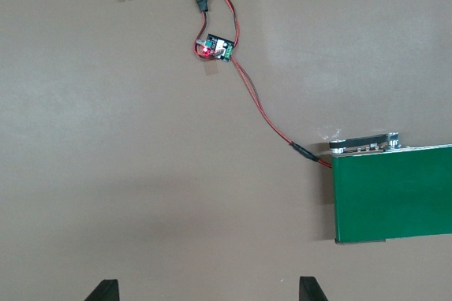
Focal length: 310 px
object width the small circuit board seen at <216, 46> ... 3.5cm.
the small circuit board seen at <216, 46> end-to-end length ... 5.1cm.
